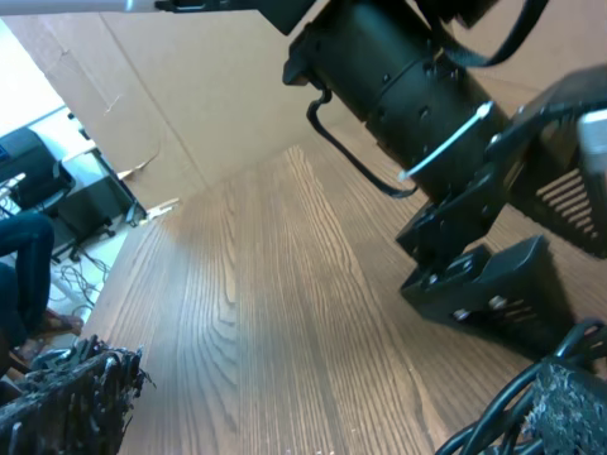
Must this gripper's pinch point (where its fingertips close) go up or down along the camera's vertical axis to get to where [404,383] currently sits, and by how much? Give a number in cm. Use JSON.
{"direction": "down", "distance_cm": 9.1}

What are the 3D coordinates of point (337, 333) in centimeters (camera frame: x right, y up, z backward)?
(3.4, -10.3, -40.1)

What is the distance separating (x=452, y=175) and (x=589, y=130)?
59 mm

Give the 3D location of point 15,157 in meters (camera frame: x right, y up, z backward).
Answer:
(-2.051, 0.505, -3.100)

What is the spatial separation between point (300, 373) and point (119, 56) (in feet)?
2.381

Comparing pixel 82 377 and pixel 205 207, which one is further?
pixel 205 207

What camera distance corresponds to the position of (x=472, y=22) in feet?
0.584

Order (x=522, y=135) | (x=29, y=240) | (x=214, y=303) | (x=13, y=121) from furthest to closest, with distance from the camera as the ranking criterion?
(x=13, y=121) > (x=29, y=240) > (x=214, y=303) > (x=522, y=135)

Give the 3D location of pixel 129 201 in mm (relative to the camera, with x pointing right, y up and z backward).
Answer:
(-1493, 226, -3680)

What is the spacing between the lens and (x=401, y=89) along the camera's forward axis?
185 mm

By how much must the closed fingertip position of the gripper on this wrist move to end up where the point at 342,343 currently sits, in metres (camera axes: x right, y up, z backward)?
(0.029, -0.075, -0.294)

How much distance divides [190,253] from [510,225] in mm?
504

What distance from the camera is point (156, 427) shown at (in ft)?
1.358

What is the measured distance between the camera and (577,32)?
19.59 inches

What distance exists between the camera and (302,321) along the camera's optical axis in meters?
0.439

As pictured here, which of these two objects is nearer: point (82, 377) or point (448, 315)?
point (82, 377)

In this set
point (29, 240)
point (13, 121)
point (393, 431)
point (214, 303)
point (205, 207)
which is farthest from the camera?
point (13, 121)

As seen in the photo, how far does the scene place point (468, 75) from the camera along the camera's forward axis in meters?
0.188

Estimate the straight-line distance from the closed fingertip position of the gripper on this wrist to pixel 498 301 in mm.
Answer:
104

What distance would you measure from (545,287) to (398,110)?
0.326 feet

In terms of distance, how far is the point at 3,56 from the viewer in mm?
3228

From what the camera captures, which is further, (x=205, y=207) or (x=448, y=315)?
(x=205, y=207)

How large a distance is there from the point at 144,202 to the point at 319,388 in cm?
72.8

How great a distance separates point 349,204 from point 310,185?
132mm

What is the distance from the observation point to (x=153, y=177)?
3.051ft

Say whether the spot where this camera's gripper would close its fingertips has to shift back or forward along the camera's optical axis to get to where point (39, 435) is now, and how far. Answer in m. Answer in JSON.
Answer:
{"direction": "back", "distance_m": 0.027}

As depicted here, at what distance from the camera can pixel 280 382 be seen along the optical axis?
38.6 centimetres
